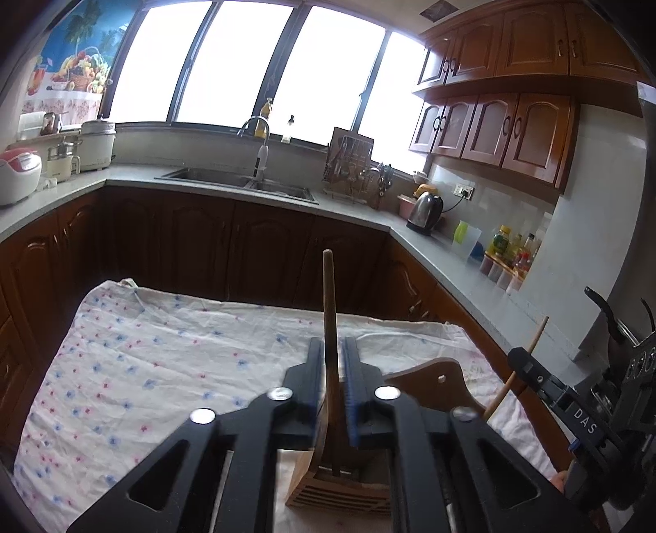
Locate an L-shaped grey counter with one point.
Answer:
[430,242]

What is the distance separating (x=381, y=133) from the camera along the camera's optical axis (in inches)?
60.21

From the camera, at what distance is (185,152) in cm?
123.2

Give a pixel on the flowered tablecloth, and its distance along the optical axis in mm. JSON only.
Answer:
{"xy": [143, 369], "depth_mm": 265}

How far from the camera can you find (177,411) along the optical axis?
0.238 metres

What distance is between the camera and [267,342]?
393 mm

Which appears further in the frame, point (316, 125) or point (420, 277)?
point (316, 125)

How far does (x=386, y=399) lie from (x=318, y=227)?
43.05 inches

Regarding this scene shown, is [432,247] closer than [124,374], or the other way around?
[124,374]

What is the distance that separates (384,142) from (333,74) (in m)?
0.599

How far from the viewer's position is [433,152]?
134.6 centimetres

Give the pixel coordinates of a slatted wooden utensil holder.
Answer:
(340, 492)

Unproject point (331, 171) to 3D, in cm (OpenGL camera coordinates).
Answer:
(0.3, 60.7, -134.7)

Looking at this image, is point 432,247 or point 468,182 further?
point 468,182

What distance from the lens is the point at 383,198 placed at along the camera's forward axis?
157.1 centimetres

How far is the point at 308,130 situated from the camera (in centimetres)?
142.2

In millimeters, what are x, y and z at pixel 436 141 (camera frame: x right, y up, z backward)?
(651, 861, -1318)

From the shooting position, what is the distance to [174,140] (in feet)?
3.868

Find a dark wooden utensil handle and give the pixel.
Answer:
[329,295]

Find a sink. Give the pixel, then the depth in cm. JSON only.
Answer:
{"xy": [238, 180], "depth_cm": 132.2}

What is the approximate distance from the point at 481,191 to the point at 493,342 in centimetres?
112.2

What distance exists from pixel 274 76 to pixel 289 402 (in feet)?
5.805
